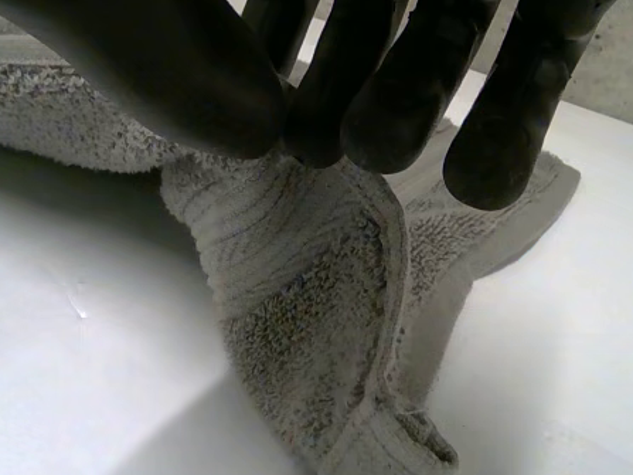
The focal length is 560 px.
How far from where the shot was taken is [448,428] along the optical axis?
0.181m

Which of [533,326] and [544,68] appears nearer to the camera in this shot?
[544,68]

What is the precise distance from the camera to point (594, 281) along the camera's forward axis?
0.286 metres

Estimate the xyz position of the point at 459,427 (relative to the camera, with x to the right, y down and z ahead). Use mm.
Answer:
(46, 61, 183)

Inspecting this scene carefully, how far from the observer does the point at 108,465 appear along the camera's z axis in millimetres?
144

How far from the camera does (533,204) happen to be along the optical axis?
1.112ft

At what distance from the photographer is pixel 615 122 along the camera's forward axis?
24.12 inches

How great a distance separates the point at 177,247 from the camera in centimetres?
22.0

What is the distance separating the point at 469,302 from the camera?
24.4 cm

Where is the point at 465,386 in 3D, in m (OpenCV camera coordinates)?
(0.052, 0.052, 0.200)

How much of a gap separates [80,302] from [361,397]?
0.102 m

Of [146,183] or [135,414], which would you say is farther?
[146,183]

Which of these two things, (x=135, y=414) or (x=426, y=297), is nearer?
(x=135, y=414)

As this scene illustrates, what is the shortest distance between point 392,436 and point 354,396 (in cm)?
1.4

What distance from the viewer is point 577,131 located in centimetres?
54.4

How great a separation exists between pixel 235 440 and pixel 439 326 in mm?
101

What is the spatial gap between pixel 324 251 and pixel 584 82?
593mm

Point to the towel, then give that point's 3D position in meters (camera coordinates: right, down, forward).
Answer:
[302,287], at (-0.004, 0.015, 0.167)
